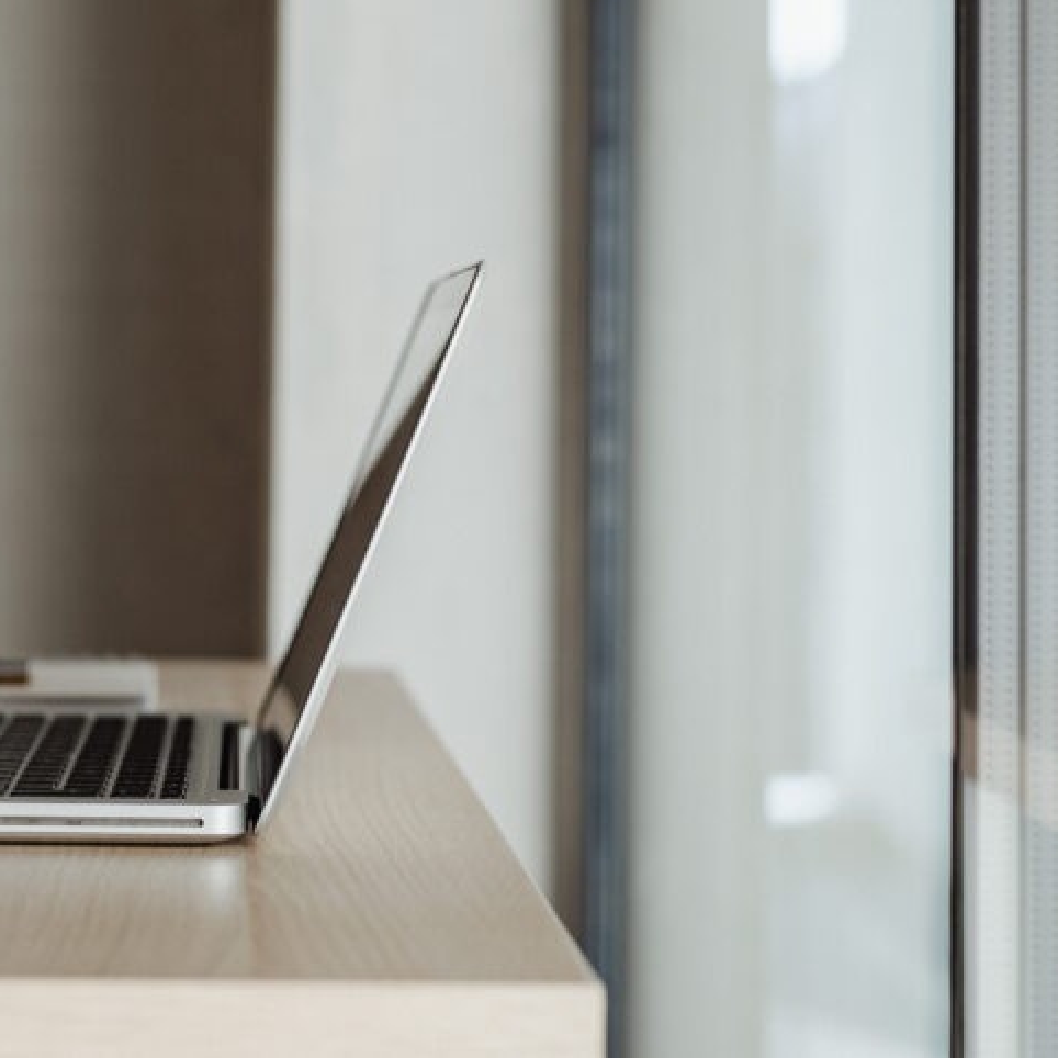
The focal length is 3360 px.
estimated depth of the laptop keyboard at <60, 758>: 130 cm
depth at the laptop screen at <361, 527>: 120 cm
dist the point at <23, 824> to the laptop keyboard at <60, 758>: 13 cm
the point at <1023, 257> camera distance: 128 cm
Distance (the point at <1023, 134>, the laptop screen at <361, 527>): 30 cm
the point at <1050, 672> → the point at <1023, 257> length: 16 cm
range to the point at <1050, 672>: 124 cm
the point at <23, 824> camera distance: 117 cm
